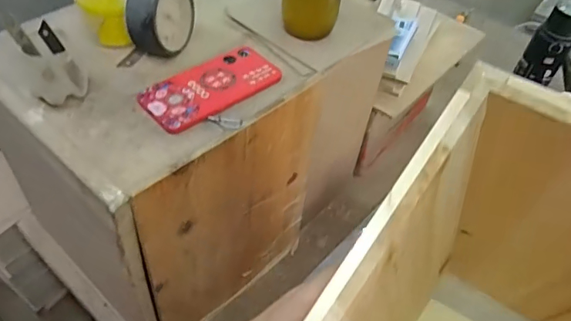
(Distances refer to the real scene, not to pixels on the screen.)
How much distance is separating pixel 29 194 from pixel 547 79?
104.7cm

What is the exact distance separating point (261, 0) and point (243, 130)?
28.2 centimetres

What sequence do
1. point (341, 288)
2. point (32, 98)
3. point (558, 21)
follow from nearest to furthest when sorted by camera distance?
1. point (341, 288)
2. point (32, 98)
3. point (558, 21)

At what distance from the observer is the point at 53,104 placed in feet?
1.75

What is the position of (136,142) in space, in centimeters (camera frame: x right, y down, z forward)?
(-15.9, -1.9, 50.6)

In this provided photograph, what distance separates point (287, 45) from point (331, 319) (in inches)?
17.04

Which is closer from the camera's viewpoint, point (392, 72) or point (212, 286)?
point (212, 286)

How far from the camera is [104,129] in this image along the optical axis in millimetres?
508

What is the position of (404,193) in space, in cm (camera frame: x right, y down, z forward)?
(7.7, 2.1, 31.0)

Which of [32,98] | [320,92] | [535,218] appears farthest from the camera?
[320,92]

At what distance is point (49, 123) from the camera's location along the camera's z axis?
51.0cm

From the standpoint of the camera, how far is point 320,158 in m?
0.73

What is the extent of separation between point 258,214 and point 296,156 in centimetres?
9.7

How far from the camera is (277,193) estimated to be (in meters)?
0.68

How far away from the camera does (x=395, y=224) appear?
302mm

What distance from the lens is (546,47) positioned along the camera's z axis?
1.00 meters

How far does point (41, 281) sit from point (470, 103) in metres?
1.03

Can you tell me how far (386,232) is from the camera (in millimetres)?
301

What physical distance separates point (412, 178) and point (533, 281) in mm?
298

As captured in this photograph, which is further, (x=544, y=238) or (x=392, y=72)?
(x=392, y=72)

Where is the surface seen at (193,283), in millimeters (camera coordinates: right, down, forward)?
(-124, 165, 636)

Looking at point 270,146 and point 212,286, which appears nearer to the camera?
point 270,146

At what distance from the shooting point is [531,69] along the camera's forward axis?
40.68 inches
